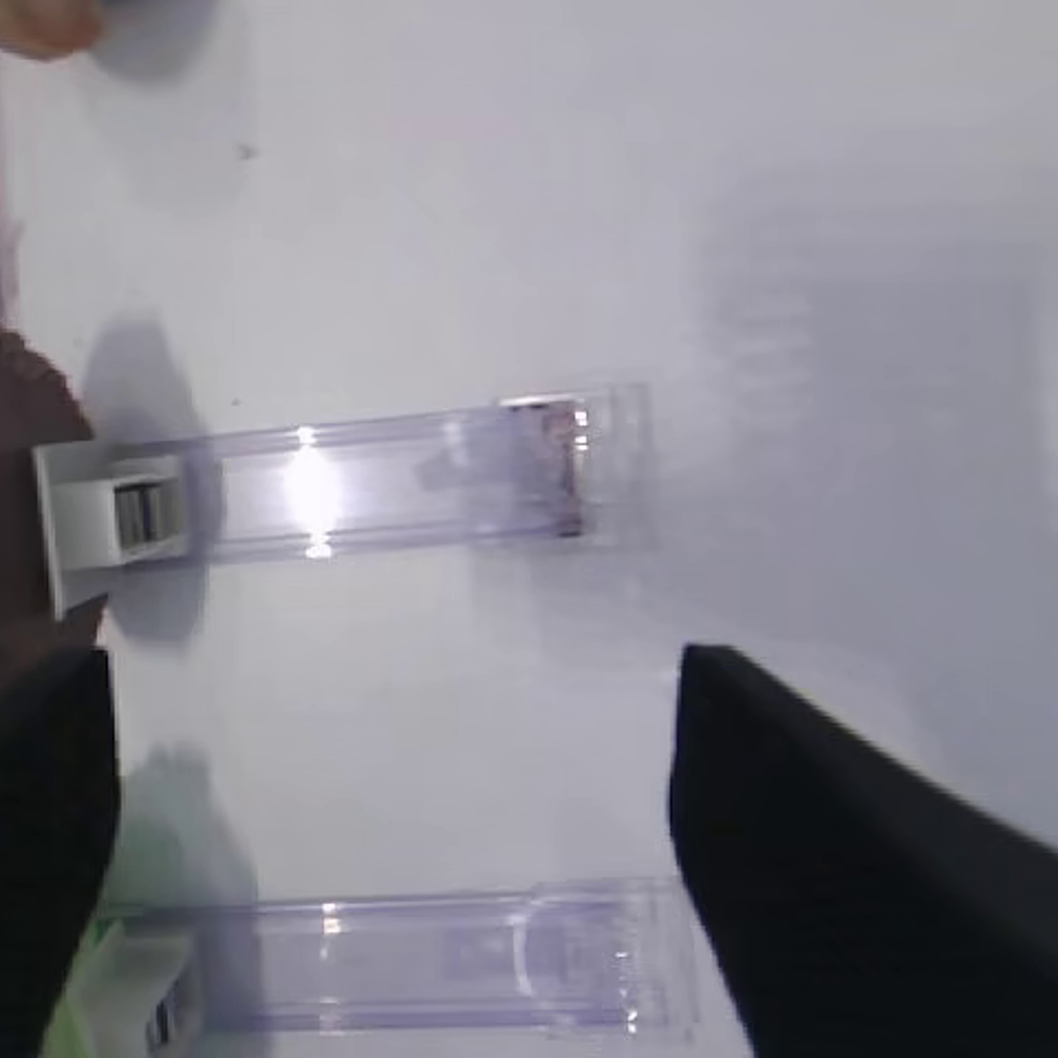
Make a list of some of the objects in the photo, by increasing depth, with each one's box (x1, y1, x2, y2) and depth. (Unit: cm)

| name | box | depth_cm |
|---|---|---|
| white plastic clip | [33, 441, 190, 617] | 24.6 |
| clear plastic strip | [115, 397, 602, 562] | 27.1 |
| clear plastic strip | [123, 879, 697, 1043] | 27.7 |

